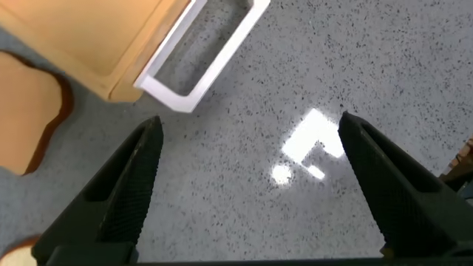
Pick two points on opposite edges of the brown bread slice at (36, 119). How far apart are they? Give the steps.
Physical span ≈ 11.2 cm
Opposite edges: (36, 68), (36, 168)
Span in the image = 168 − 68 = 100 px
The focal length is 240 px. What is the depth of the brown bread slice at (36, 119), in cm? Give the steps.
Distance = focal length × physical span ÷ span in the image = 240 × 11.2 ÷ 100 = 26.9 cm
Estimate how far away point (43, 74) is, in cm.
24.2
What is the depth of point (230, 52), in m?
0.23
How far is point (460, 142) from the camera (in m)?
0.29
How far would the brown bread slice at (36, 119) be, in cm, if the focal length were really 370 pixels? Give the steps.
Distance = focal length × physical span ÷ span in the image = 370 × 11.2 ÷ 100 = 41.4 cm
